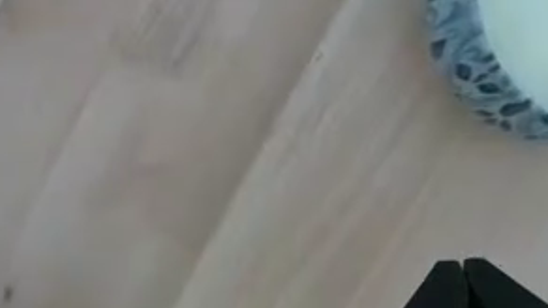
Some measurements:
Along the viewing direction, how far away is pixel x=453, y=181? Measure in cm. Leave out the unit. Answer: 14.6
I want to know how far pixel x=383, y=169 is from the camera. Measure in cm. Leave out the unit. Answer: 14.5
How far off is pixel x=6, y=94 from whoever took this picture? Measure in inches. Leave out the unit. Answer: 11.2
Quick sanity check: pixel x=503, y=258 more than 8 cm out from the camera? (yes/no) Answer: yes
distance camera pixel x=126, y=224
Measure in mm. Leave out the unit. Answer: 287
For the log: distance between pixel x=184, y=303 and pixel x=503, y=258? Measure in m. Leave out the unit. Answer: 0.079
